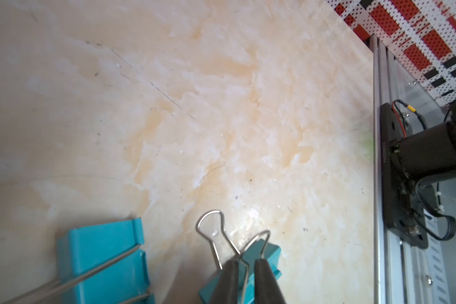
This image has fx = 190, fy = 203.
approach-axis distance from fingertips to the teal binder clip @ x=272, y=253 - 1.8 cm
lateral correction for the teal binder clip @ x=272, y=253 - Right by 1.7 cm
